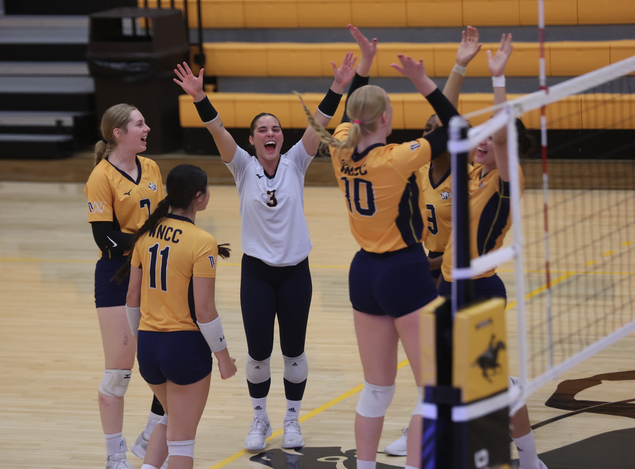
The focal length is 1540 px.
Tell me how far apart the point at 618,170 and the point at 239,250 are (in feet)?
20.2

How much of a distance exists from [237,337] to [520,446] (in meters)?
4.97

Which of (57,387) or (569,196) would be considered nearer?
(57,387)

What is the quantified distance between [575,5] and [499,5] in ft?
3.67

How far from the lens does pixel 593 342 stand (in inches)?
425

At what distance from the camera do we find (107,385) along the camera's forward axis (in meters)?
7.83

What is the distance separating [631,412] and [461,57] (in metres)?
2.89

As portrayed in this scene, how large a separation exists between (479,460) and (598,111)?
15784 millimetres

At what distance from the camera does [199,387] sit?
6.63m

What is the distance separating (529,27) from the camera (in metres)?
22.3

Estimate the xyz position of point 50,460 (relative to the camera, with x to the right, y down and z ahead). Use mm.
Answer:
(-1433, 1214, 8297)

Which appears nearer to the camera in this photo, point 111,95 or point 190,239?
point 190,239

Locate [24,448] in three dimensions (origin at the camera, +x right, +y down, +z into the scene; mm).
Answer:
(-1631, 1193, 8578)

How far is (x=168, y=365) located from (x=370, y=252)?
0.97 m

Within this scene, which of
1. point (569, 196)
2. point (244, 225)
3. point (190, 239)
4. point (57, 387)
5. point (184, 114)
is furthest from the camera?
point (184, 114)

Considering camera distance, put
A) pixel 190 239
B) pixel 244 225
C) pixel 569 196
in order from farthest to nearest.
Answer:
pixel 569 196
pixel 244 225
pixel 190 239

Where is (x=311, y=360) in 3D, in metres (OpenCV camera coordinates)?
(-0.04, 0.89, 10.87)

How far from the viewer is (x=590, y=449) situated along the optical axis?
7934mm

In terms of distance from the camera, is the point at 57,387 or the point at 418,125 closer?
the point at 57,387

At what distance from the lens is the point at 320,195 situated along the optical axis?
2075cm

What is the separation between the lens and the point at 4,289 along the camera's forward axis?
579 inches

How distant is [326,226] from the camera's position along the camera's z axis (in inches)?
704

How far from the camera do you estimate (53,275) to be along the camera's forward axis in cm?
1547
